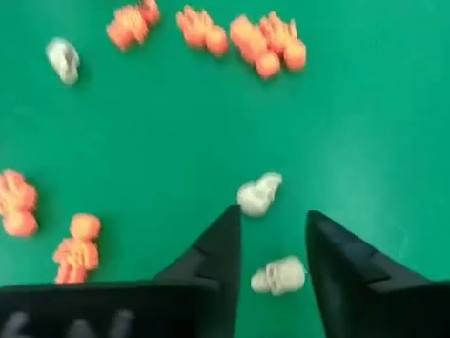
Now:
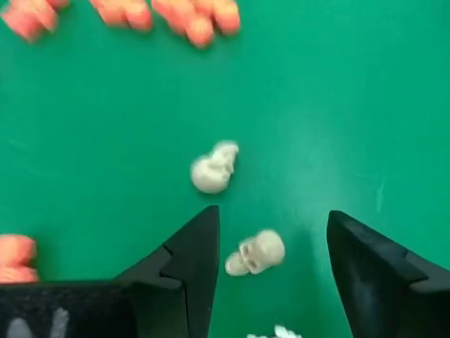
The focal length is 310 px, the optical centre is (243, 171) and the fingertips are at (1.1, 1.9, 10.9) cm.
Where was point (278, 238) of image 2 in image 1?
[301, 268]
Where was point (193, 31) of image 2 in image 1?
[261, 64]
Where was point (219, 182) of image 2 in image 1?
[260, 208]
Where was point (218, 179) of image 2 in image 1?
[260, 205]
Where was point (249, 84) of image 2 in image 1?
[303, 121]
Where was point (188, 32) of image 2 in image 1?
[257, 65]
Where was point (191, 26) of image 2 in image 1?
[261, 60]
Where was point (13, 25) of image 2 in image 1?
[113, 36]
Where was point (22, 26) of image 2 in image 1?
[119, 38]
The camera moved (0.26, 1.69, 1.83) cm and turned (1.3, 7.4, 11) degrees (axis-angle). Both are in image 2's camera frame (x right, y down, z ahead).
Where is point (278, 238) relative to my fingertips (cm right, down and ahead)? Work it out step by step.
In image 1: (301, 268)
Lens distortion: small
Without the rotation = (301, 268) rotated by (-1.3, -7.4, -11) degrees = (279, 265)
Disparity in y = 265 - 238 = 27 px
Pixels from centre = 265 - 171 = 94 px
Depth = (focal length * move down - pixels from centre * move ahead) / disparity = (310 * 1.69 - 94 * 1.83) / 27 = (523.9 - 172.02) / 27 = 351.88 / 27 = 13.0 cm
Right of the camera = (x - centre x) * depth / focal length = (278 - 243) * 13.0 / 310 = 1.5 cm
Down from the camera = (y - centre y) * depth / focal length = (238 - 171) * 13.0 / 310 = 2.8 cm
From the fingertips = (right, down, depth) - fingertips = (1.5, 2.8, 13.0) - (1.1, 1.9, 10.9) = (0.4, 0.9, 2.1) cm
If I closed now, would that point be between the fingertips? no
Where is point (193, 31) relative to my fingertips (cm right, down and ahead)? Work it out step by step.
In image 1: (261, 64)
Lens distortion: small
Without the rotation = (261, 64) rotated by (-1.3, -7.4, -11) degrees = (201, 74)
Disparity in y = 74 - 31 = 43 px
Pixels from centre = 74 - 171 = -97 px
Depth = (focal length * move down - pixels from centre * move ahead) / disparity = (310 * 1.69 - (-97) * 1.83) / 43 = (523.9 - (-177.51)) / 43 = 701.41 / 43 = 16.3 cm
Right of the camera = (x - centre x) * depth / focal length = (193 - 243) * 16.3 / 310 = -2.6 cm
Down from the camera = (y - centre y) * depth / focal length = (31 - 171) * 16.3 / 310 = -7.4 cm
From the fingertips = (right, down, depth) - fingertips = (-2.6, -7.4, 16.3) - (1.1, 1.9, 10.9) = (-3.7, -9.3, 5.4) cm
If I closed now, would that point be between the fingertips? no
